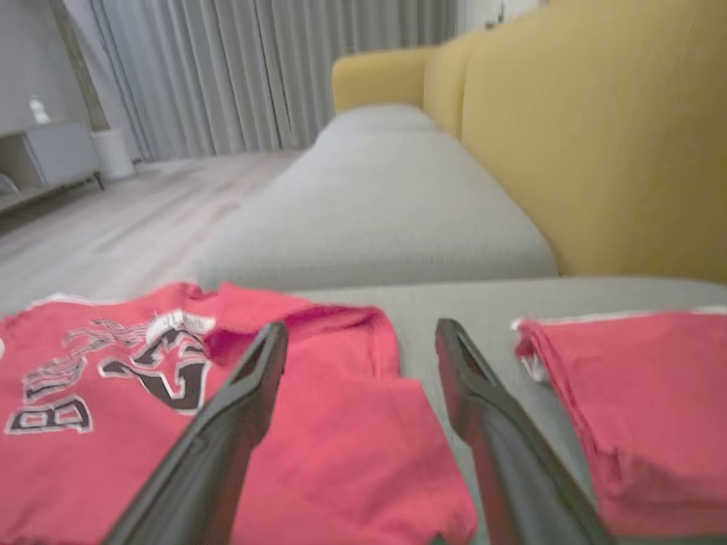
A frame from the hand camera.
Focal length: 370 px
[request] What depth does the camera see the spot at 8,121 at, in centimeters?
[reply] 230.3 cm
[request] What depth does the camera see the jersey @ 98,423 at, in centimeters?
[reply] 22.2 cm
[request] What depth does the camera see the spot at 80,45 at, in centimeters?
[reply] 266.8 cm
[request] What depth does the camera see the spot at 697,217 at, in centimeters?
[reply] 44.3 cm
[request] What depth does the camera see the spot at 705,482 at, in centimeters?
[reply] 13.3 cm
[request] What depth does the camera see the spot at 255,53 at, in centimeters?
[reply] 317.2 cm
